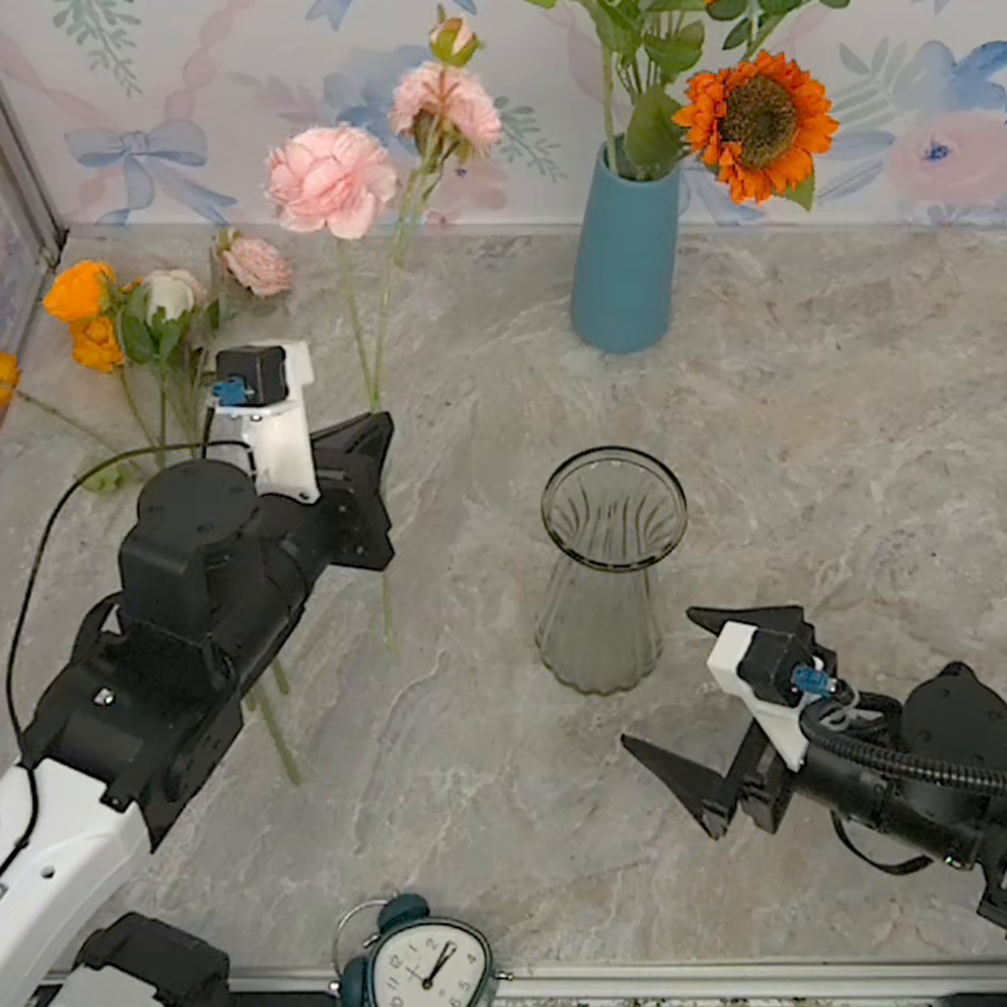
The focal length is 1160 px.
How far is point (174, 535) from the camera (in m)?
0.543
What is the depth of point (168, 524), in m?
0.548
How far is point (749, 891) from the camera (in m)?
0.828
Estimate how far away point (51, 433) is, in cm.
107.4
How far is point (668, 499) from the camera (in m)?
0.794
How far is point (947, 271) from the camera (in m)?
1.210
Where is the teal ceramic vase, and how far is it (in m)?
(625, 259), 1.090 m
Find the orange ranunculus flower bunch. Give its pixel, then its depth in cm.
(79, 296), 111.6 cm
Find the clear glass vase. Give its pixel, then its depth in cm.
(600, 604), 90.9 cm
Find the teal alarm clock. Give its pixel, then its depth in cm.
(423, 979), 75.2 cm
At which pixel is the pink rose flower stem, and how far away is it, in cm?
(273, 274), 114.7 cm
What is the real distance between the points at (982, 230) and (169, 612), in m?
1.016
